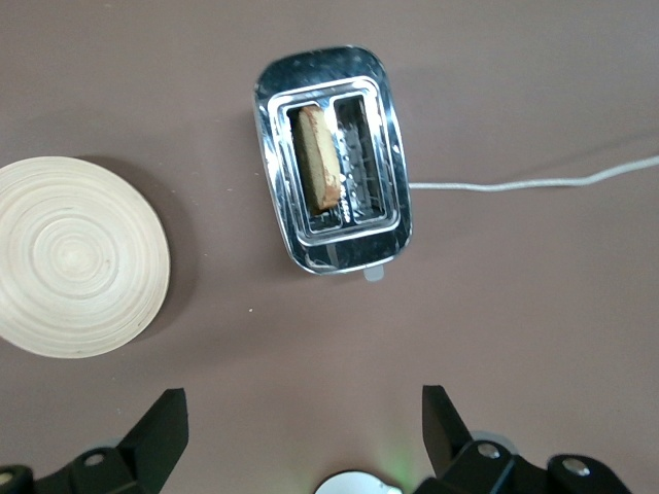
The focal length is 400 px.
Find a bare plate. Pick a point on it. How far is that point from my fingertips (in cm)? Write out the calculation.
Where the fingertips would meet: at (305, 393), depth: about 16.4 cm
Bare plate: at (85, 252), depth: about 59.7 cm
Forward = object depth - fingertip depth = 59.7 - 16.4 = 43.3 cm
Right of the fingertips: about -36.1 cm
Down from the fingertips: about -5.4 cm
Straight-line distance = sqrt(forward^2 + right^2 + down^2) = sqrt(43.3^2 + (-36.1)^2 + (-5.4)^2) = 56.6 cm
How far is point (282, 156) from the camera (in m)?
0.438
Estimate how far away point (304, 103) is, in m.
0.429
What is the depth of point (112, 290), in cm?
60.6
